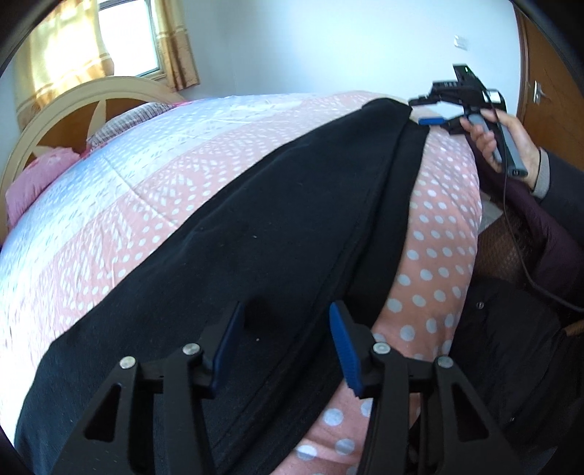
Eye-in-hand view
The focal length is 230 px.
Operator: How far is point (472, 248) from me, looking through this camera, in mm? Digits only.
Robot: 154
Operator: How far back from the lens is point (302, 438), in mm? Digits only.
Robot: 81
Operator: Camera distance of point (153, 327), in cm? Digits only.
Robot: 11.5
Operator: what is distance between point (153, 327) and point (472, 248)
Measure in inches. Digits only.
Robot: 10.4
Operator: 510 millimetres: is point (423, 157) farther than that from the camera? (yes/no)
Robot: no
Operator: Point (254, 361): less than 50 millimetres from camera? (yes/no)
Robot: no
